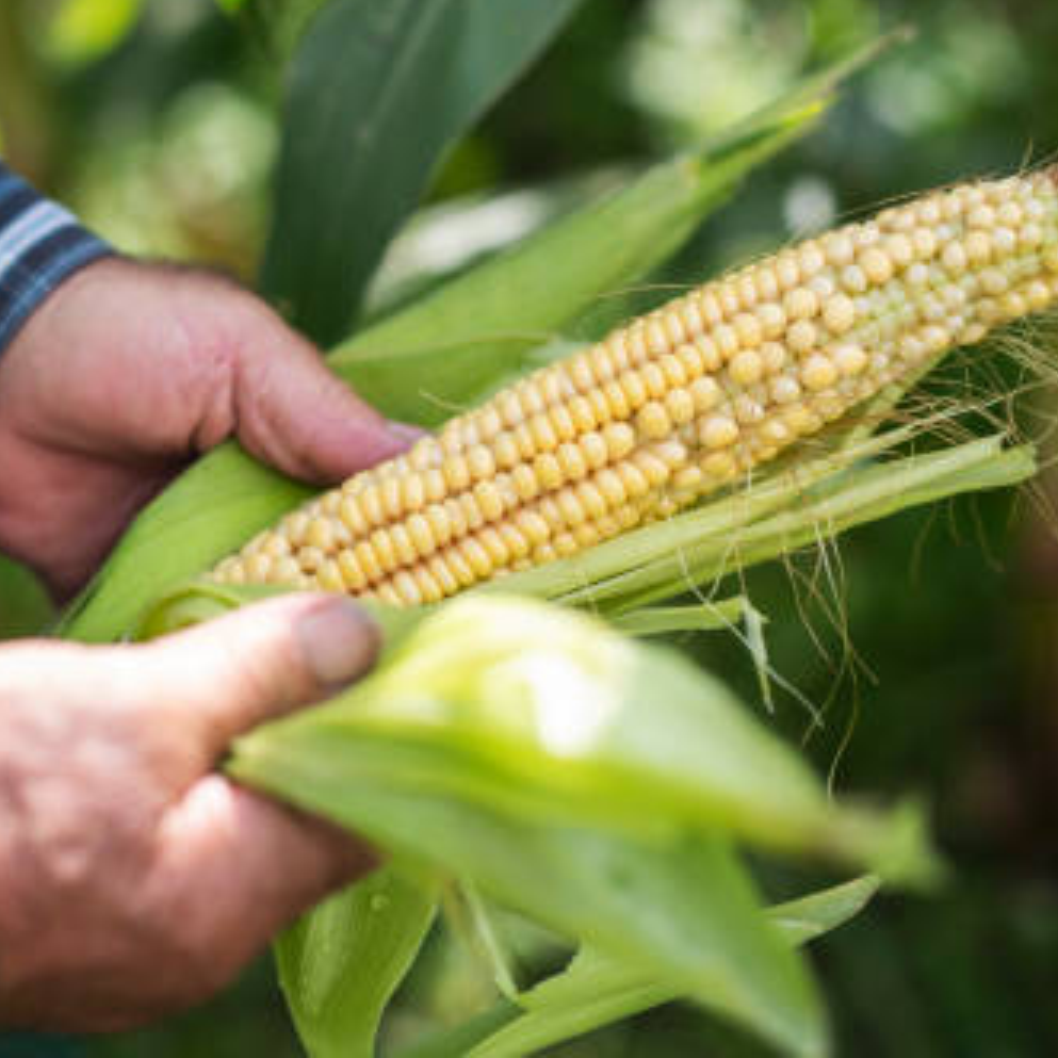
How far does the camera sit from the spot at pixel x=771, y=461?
41.3 cm

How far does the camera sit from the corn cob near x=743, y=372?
39.3 cm

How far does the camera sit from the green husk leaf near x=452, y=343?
46.1 cm

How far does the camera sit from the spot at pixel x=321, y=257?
50.7 cm

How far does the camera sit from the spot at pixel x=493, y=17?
48.2 cm

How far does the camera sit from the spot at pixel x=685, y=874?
29.6 cm

